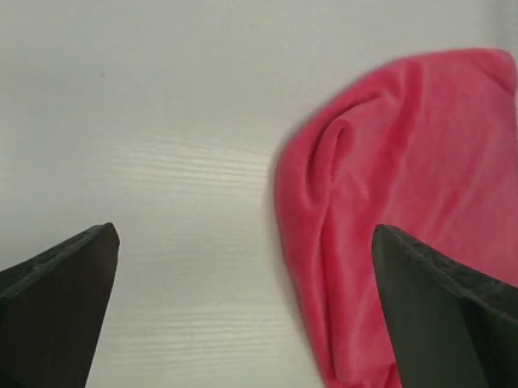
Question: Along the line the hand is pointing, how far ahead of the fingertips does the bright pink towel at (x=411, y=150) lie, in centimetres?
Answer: 20.9 cm

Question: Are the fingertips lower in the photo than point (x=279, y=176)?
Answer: yes

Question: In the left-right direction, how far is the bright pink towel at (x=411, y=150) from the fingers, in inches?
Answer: right: 5.6 in

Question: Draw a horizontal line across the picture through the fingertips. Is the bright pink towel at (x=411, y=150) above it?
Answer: yes

